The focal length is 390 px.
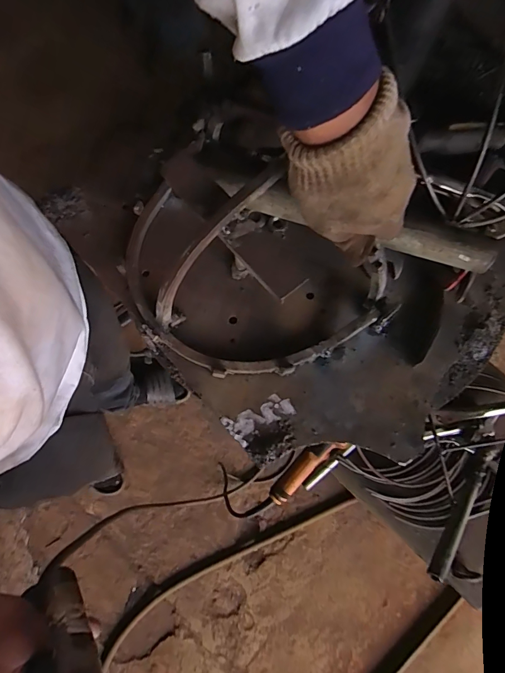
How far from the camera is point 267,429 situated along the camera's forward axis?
34.3 centimetres

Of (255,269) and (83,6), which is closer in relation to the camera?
(255,269)

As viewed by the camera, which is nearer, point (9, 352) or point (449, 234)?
point (9, 352)

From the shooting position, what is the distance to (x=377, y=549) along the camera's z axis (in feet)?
3.294

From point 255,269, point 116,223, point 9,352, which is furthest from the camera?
point 116,223

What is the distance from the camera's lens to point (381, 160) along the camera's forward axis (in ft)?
0.793

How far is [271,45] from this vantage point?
7.29 inches

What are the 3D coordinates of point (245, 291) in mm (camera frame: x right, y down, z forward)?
(-7, -43, 379)

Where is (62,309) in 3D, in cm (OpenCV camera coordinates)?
(-15.0, -2.1, 31.1)

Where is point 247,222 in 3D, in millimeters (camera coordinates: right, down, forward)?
(-4, -85, 293)

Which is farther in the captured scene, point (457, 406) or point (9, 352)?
point (457, 406)

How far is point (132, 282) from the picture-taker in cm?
37.0

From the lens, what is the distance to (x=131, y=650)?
3.145 ft

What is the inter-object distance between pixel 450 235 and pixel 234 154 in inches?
8.77

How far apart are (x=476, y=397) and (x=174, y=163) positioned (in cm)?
58.5

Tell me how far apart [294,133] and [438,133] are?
9.90 inches

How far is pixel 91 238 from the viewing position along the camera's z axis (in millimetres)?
385

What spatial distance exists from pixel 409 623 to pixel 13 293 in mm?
1154

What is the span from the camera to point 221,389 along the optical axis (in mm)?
351

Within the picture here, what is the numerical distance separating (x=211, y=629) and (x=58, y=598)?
0.829 m

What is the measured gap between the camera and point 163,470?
1.085 meters

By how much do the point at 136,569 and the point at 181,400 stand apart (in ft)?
1.459

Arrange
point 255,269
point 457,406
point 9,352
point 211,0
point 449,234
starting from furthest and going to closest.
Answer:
point 457,406 → point 449,234 → point 255,269 → point 9,352 → point 211,0
